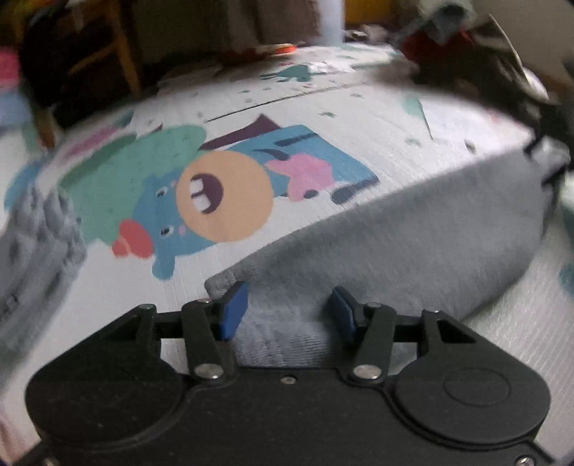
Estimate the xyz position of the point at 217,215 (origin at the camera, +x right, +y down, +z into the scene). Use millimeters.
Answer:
(-66, -16, 245)

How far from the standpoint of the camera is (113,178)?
33.9 cm

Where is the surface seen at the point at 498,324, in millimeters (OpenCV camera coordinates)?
(142, 63, 129)

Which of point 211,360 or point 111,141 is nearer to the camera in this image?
point 211,360

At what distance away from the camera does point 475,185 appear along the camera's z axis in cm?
21.0

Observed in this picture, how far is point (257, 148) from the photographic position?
328 mm

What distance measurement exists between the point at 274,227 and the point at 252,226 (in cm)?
2.0

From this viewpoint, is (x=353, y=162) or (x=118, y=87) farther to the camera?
(x=118, y=87)

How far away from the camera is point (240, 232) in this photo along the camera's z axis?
227 millimetres

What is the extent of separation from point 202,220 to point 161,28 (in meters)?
1.214

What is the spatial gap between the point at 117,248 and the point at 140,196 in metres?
0.086

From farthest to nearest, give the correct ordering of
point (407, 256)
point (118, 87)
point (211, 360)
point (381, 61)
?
point (118, 87) → point (381, 61) → point (407, 256) → point (211, 360)

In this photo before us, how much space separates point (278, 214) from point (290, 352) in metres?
0.131

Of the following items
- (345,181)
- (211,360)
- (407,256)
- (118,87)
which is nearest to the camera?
(211,360)

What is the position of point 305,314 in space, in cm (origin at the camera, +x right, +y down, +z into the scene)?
(1.0, 4.7, 14.4)

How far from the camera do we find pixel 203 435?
0.039 meters

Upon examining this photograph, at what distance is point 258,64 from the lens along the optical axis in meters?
0.762

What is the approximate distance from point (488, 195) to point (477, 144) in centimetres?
15.7

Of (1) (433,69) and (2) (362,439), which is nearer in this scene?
(2) (362,439)

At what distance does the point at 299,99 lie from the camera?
453 millimetres

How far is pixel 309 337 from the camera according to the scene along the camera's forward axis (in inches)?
5.29

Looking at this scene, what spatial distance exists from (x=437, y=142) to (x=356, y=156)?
130 millimetres

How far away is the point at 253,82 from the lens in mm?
582
